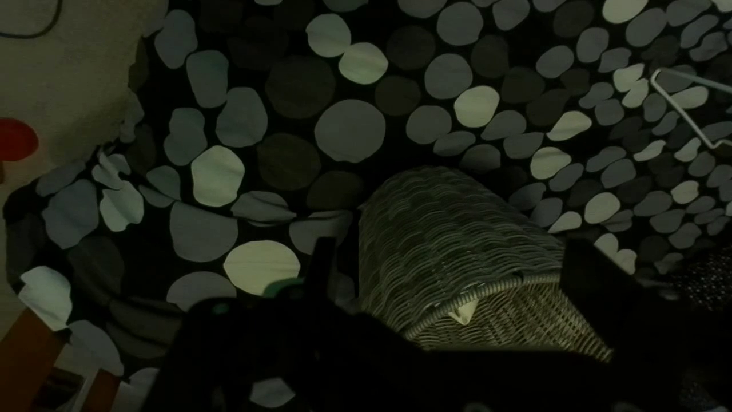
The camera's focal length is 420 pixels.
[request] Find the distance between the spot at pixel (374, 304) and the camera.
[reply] 15.0in
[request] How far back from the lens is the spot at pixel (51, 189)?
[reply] 23.0in
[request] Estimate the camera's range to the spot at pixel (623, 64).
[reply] 20.3in
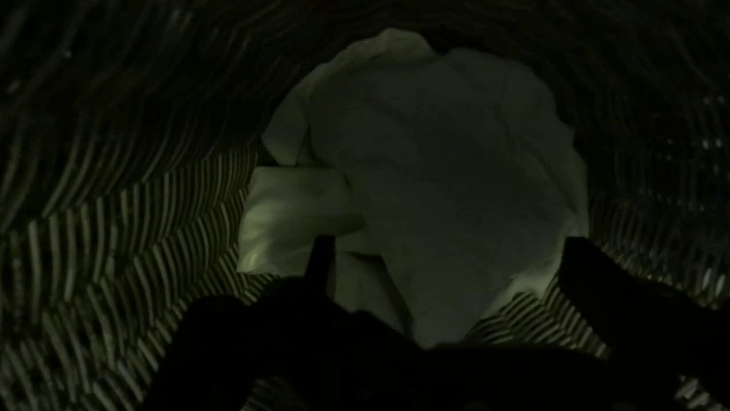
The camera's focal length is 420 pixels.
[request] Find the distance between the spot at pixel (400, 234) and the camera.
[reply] 7.8in
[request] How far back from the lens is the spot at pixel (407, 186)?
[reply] 8.0in
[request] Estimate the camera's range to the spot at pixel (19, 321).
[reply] 4.4in
